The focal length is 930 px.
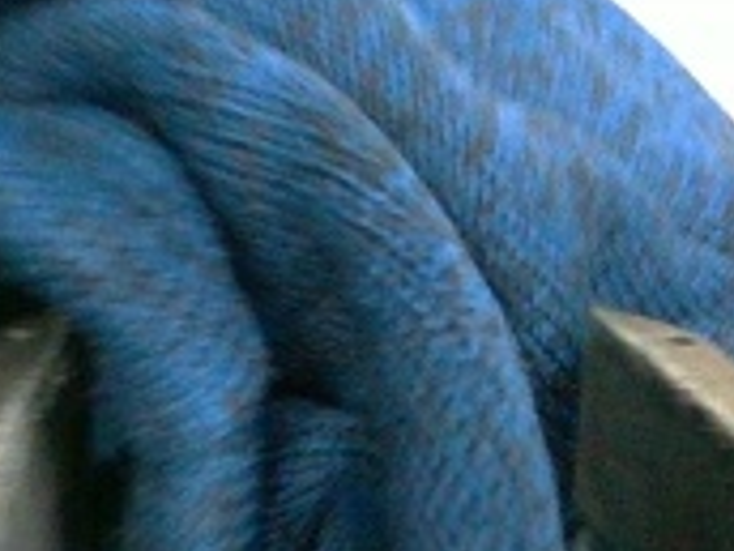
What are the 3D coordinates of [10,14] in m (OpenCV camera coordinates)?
(-0.040, -0.029, 0.100)

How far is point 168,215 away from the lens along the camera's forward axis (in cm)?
9.0

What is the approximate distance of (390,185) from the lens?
0.090 m

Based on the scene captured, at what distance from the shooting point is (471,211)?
0.107 meters

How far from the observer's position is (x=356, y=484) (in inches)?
3.61

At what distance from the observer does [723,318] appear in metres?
0.130

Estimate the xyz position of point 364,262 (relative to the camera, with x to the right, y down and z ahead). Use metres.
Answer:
(0.000, -0.001, 0.089)

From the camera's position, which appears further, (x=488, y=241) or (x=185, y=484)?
(x=488, y=241)

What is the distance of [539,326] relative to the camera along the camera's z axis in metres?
0.111

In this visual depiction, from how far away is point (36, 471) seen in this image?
3.00 inches

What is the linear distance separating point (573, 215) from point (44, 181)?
65 millimetres

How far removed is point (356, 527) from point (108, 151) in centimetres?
4.5

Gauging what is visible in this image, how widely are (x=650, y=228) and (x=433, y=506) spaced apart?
64 mm

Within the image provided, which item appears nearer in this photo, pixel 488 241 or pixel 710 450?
pixel 710 450

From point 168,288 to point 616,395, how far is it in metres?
0.048

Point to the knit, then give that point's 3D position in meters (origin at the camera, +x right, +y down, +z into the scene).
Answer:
[309,450], at (-0.006, 0.017, 0.091)

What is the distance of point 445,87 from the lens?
0.362 feet

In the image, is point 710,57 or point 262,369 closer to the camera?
point 262,369
